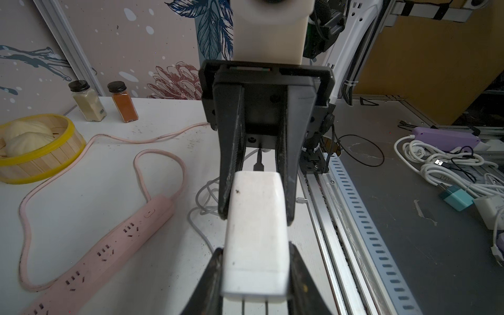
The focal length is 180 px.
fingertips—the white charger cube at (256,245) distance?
2.3 cm
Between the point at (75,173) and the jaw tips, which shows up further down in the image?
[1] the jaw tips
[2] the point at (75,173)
1
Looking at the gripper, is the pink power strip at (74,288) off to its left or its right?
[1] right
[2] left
2
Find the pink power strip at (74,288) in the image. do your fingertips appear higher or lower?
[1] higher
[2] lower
1
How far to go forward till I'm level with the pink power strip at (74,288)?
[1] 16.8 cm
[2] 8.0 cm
2
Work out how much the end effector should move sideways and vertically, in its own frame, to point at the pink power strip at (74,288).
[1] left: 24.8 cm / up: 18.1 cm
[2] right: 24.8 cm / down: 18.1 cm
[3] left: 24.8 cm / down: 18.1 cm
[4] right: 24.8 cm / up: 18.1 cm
3
